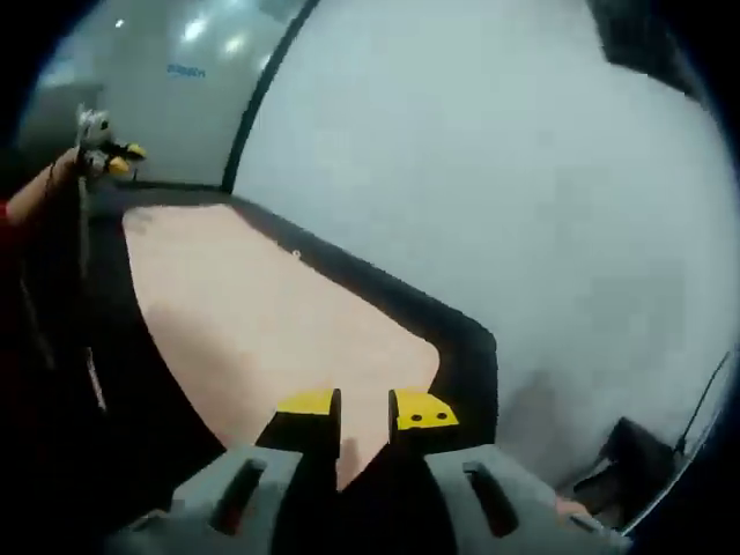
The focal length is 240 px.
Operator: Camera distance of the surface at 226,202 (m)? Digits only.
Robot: 0.799
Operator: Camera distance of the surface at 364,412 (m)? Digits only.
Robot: 0.226
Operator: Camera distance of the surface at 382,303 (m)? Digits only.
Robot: 0.502
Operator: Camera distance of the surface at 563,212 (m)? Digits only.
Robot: 0.480
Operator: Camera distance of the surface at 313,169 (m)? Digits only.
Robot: 0.809
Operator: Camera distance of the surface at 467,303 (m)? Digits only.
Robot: 0.646
